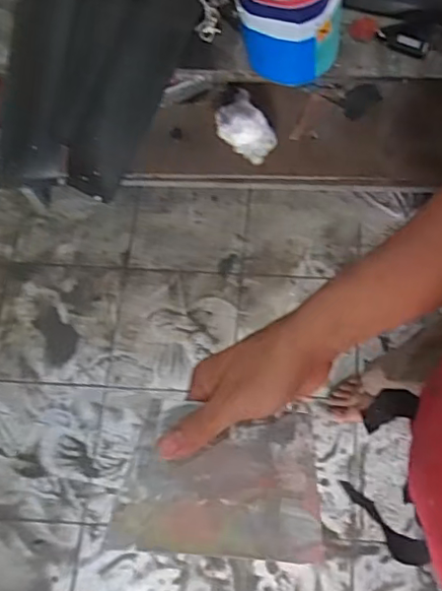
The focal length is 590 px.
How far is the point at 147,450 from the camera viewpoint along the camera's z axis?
430 millimetres

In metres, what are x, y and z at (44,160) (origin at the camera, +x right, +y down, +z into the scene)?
(-0.305, -0.244, 1.082)

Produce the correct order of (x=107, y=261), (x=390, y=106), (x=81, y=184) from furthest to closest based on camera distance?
(x=107, y=261)
(x=390, y=106)
(x=81, y=184)

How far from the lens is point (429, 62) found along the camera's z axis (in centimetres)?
98.5

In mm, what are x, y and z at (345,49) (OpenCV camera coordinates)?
(231, -457, 1034)

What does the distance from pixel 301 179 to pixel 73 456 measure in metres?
0.901

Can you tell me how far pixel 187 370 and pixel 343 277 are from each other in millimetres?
1181

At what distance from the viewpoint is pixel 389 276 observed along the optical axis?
0.407 m

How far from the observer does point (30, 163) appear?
107.8cm

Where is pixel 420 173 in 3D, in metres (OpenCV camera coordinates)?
(0.519, -0.322, 1.456)

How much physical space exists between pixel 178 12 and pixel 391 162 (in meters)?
0.665

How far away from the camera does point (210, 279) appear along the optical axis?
1.627m

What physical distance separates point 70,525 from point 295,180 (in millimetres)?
997

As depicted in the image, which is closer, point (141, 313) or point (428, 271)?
point (428, 271)

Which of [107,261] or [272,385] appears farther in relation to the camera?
[107,261]

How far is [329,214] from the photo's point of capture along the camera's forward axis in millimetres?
1629

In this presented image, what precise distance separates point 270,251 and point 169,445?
4.103 feet

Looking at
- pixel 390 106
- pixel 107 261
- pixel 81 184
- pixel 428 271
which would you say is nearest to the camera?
pixel 428 271

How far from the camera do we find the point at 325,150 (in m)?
1.539

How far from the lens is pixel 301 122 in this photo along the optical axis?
5.197ft

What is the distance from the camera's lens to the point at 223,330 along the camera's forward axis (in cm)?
157.5

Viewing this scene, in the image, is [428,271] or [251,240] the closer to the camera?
[428,271]

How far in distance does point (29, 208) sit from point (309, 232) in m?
0.850
